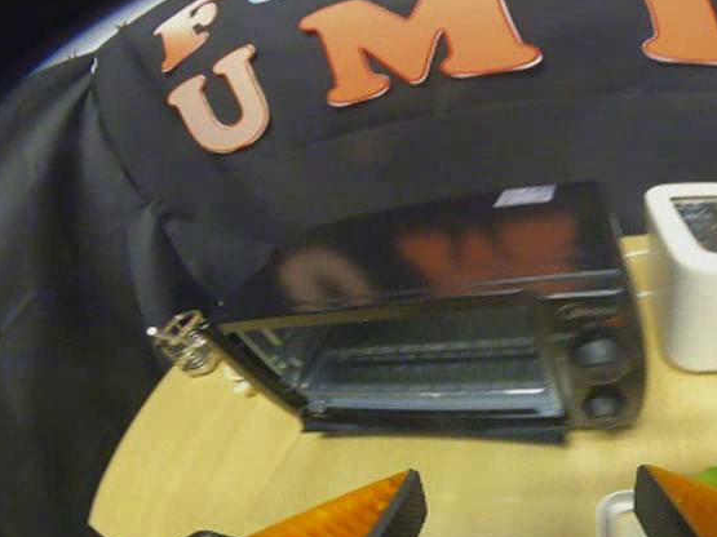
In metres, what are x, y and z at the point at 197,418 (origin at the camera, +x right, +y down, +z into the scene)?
(-0.276, 0.244, 0.601)

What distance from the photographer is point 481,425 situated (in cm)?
32.7

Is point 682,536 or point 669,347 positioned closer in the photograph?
point 682,536

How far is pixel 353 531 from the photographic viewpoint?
0.316 feet

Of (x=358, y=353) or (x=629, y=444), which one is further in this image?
(x=358, y=353)

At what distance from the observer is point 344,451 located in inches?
15.87

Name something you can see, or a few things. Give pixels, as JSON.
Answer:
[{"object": "toaster oven", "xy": [448, 316]}]

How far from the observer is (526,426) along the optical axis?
30.1 centimetres

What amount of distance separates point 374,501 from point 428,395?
0.281 m

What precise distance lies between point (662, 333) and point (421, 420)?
0.252 metres

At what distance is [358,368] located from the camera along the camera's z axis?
0.461 metres

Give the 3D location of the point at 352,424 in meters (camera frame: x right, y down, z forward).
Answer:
(-0.015, 0.177, 0.408)

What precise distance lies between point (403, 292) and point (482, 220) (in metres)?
0.116

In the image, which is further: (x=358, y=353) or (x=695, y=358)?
(x=358, y=353)

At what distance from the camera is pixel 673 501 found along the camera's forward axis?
0.074 metres

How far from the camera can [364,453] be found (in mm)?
388

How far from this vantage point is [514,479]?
28.4cm

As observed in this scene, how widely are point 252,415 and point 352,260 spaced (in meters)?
0.315
